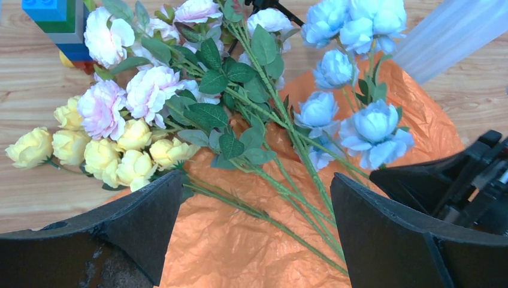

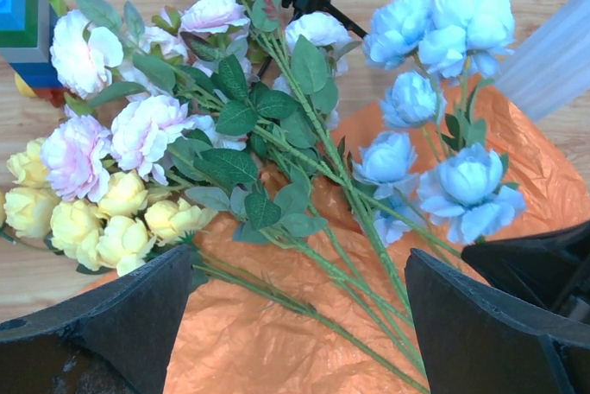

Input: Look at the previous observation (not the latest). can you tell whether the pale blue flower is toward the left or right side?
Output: Right
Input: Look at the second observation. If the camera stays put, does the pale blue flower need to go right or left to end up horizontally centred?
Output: Left
